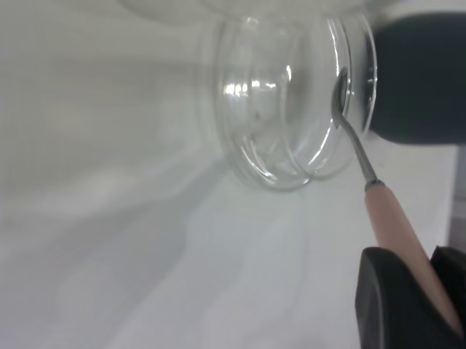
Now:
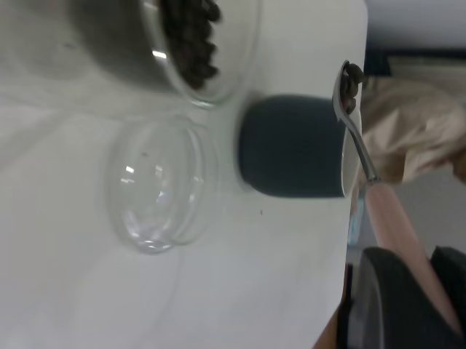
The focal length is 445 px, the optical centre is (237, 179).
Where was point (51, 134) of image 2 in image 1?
[167, 72]
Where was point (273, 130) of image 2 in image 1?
[411, 58]
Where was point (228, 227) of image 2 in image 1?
[350, 183]
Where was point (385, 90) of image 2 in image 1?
out of view
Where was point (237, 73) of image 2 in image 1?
out of view
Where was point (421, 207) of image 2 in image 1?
out of view
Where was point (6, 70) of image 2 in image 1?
out of view
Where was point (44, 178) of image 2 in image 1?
[163, 131]
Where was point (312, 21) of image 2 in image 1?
out of view
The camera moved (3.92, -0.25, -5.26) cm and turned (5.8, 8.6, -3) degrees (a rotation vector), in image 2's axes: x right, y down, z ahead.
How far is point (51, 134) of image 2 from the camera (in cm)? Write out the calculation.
Same point in image 1: (167, 72)
Lens distortion: small
Corrected for the turn = (167, 72) rotated by (-5.8, -8.6, 3) degrees = (103, 111)
Parallax in x = 103 − 51 = 52 px
Pixels from centre = 103 − 237 = -134 px
Depth = (focal length × move right − pixels from centre × move ahead) / parallax = (445 × 3.92 − (-134) × (-5.26)) / 52 = (1744.4 − 704.84) / 52 = 1039.56 / 52 = 20.0 cm
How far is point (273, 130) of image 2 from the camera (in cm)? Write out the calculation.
Same point in image 1: (411, 58)
Lens distortion: small
Corrected for the turn = (411, 58) rotated by (-5.8, -8.6, 3) degrees = (340, 117)
Parallax in x = 340 − 273 = 67 px
Pixels from centre = 340 − 237 = 103 px
Depth = (focal length × move right − pixels from centre × move ahead) / parallax = (445 × 3.92 − 103 × (-5.26)) / 67 = (1744.4 − (-541.78)) / 67 = 2286.18 / 67 = 34.1 cm
